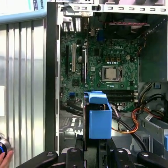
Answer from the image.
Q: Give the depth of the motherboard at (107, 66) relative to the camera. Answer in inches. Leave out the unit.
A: 17.0
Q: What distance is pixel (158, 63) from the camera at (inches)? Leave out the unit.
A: 13.0
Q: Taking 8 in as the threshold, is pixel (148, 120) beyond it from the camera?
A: Yes
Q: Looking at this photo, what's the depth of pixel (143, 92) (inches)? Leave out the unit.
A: 16.6
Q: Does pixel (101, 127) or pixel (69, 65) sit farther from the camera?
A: pixel (69, 65)
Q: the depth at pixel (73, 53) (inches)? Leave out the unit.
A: 16.8
